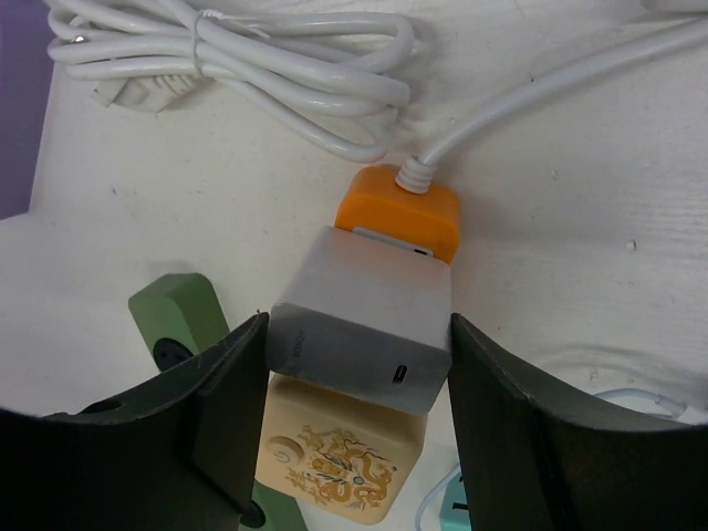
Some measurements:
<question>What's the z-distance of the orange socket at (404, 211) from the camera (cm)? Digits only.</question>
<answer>16.2</answer>
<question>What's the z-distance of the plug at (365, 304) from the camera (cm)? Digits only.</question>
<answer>13.1</answer>
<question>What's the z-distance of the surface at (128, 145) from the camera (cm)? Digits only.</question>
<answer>24.8</answer>
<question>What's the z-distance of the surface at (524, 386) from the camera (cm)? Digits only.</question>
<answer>8.5</answer>
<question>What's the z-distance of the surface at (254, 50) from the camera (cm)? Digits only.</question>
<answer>16.3</answer>
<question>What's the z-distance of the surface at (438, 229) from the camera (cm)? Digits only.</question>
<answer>16.3</answer>
